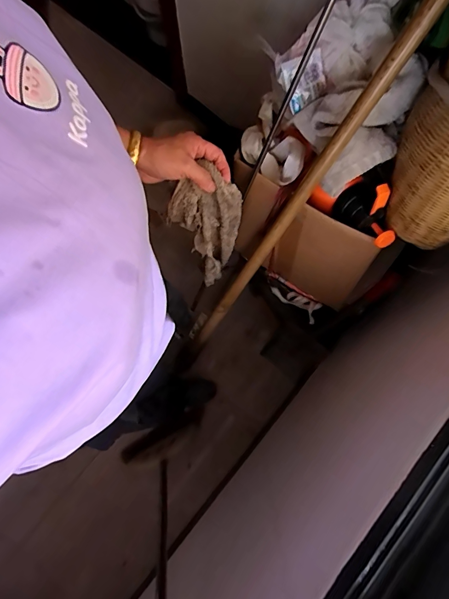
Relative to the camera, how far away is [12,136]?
8.27 inches

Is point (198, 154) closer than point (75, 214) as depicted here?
No

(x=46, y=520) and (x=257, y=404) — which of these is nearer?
(x=257, y=404)

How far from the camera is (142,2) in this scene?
132.9cm

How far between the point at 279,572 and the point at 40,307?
97.3 centimetres

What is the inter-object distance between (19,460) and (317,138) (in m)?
0.621

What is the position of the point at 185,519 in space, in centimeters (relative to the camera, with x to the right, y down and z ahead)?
(-11.8, 65.9, 107.4)

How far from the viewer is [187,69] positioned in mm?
1245

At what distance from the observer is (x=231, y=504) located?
100.5 cm

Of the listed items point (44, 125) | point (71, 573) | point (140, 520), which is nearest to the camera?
point (44, 125)

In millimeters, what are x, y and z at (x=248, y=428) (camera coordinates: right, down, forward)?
(85, 463, 1286)

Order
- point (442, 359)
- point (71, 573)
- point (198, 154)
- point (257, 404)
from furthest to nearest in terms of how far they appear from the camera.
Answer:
point (71, 573) > point (257, 404) > point (442, 359) > point (198, 154)

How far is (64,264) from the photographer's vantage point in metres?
0.226

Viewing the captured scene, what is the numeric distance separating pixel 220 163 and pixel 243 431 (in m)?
1.034

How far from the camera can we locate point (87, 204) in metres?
0.241

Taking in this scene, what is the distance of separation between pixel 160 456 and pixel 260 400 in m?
0.393

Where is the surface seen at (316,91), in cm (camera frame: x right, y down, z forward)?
(16.1, -36.2, 62.4)

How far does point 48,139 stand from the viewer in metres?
0.229

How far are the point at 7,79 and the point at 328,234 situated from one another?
556 millimetres

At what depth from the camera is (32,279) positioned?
209 mm

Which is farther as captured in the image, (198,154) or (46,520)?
(46,520)

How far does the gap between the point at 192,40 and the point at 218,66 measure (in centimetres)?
11.4

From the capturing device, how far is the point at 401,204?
0.561 m
